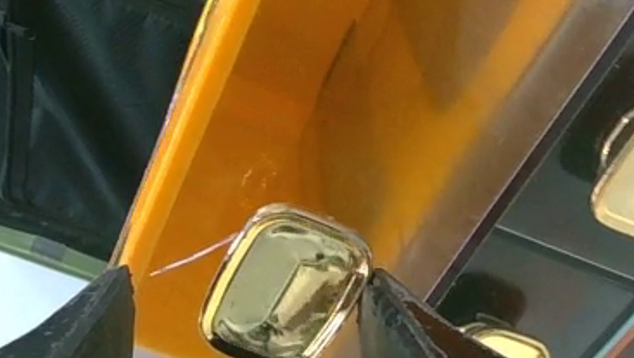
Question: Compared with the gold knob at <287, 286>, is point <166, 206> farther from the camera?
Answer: yes

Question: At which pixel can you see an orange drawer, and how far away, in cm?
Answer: <355, 75>, 33.2 centimetres

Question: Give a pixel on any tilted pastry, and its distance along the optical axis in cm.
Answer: No tilted pastry in view, so I can't say.

